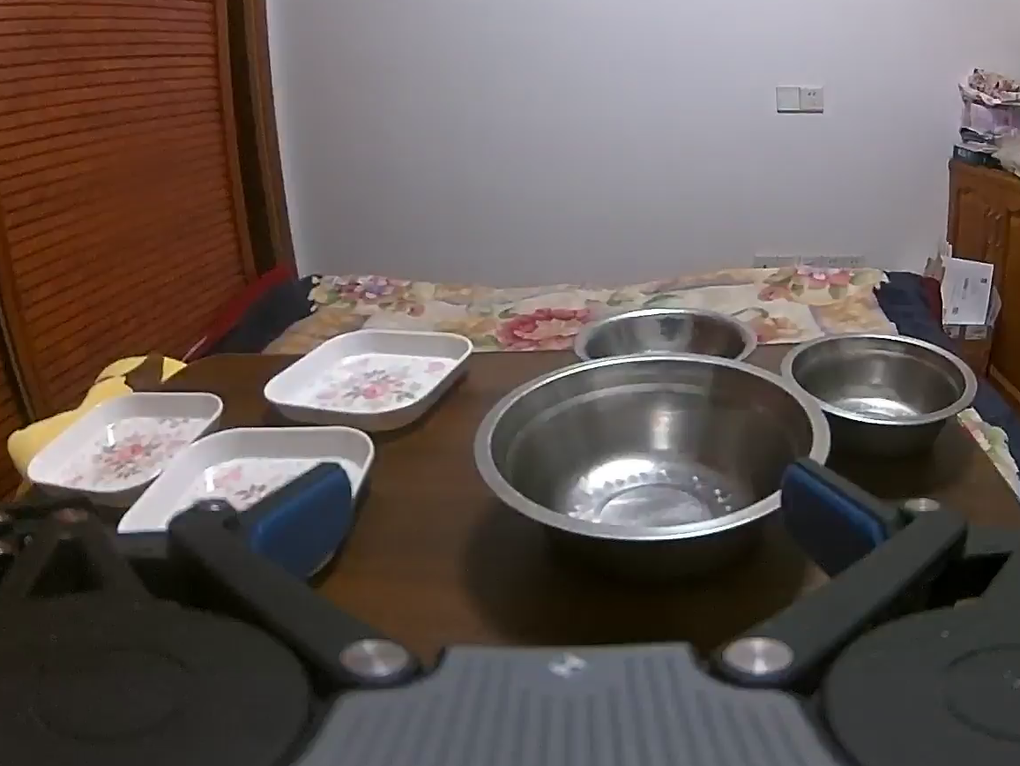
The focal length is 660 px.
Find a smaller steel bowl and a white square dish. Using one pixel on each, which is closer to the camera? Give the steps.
Smaller steel bowl: at (652, 329), depth ≈ 51.2 cm
White square dish: at (108, 457), depth ≈ 41.7 cm
Depths: 41.7 < 51.2
Closer to the camera: white square dish
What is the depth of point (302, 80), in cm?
229.5
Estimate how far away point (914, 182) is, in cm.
210.5
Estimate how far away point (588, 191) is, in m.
2.297
